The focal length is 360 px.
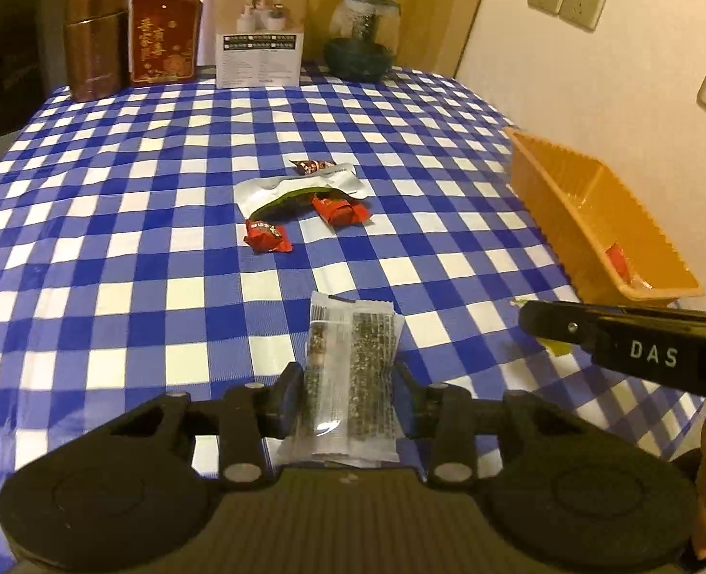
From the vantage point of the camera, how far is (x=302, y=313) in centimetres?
24.6

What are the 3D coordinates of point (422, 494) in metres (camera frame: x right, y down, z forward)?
(0.012, 0.037, 0.055)

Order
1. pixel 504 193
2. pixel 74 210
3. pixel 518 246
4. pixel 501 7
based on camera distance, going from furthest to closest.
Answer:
pixel 501 7, pixel 504 193, pixel 518 246, pixel 74 210

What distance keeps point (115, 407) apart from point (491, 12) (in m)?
0.89

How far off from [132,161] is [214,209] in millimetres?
135

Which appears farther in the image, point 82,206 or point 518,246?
point 518,246

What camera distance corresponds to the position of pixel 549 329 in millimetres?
156

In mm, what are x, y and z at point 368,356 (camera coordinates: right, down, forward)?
(7, 30, 155)

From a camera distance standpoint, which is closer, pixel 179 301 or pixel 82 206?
pixel 179 301

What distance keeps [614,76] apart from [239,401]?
25.09 inches

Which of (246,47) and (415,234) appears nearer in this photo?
(415,234)

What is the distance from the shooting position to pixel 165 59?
16.65 inches

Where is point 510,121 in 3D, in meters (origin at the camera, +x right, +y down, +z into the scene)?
(0.310, -0.322, 0.602)

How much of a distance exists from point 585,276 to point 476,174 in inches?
7.78

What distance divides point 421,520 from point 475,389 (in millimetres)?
194

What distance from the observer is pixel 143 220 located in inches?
10.59

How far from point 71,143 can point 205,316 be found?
340 millimetres

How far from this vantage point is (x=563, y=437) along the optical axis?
0.07 meters

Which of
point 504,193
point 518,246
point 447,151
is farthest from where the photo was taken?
point 447,151

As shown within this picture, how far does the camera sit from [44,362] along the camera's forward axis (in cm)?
16.8

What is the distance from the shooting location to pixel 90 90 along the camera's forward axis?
1.263ft

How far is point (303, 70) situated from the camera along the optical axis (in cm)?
56.8

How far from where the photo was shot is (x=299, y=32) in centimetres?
43.5
